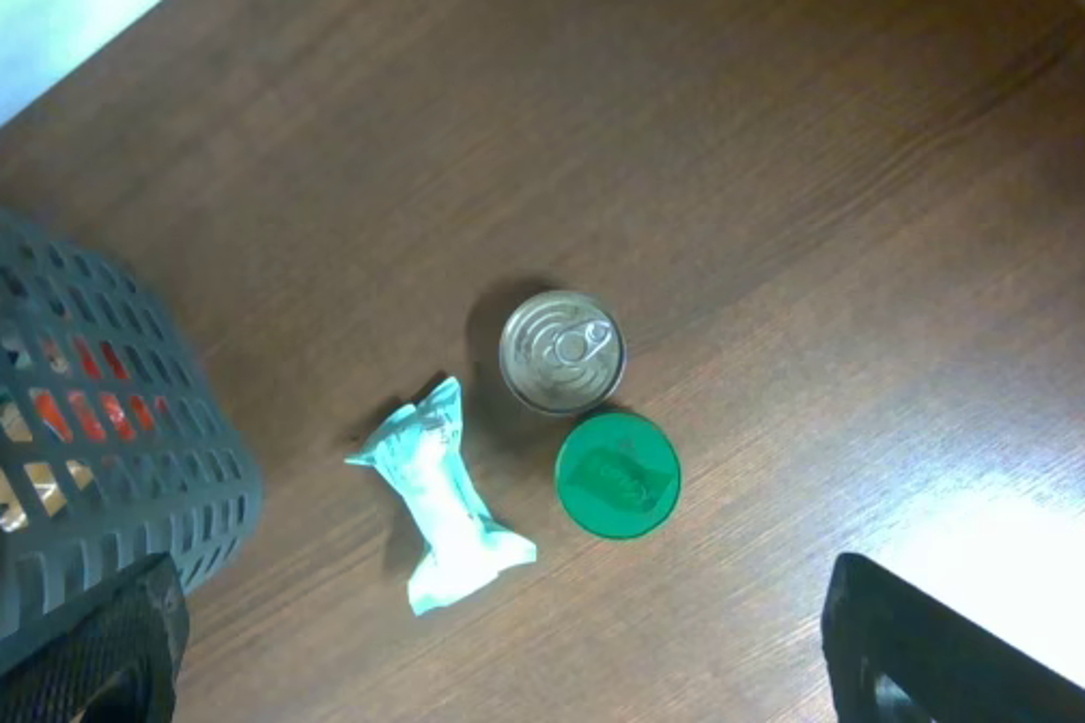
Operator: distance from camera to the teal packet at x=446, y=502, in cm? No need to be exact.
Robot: 42 cm
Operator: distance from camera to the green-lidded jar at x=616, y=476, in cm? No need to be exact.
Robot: 36 cm
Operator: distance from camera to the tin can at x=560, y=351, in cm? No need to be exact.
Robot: 42 cm
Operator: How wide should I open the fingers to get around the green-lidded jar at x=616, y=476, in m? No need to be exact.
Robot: 0.07 m
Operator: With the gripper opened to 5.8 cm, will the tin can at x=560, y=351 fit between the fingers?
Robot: No
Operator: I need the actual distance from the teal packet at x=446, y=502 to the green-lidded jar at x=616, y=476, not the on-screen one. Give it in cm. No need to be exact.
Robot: 11 cm
